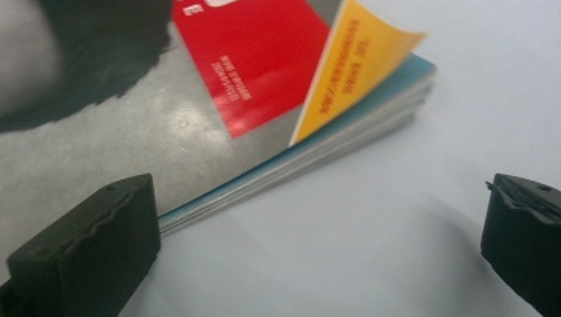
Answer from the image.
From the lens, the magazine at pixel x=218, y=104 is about 11.7cm away.
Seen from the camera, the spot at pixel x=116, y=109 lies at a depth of 11.6cm.
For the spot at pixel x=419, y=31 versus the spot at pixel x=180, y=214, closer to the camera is the spot at pixel x=180, y=214.
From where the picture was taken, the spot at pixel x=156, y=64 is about 12.4cm away.
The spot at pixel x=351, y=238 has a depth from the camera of 9.8cm.
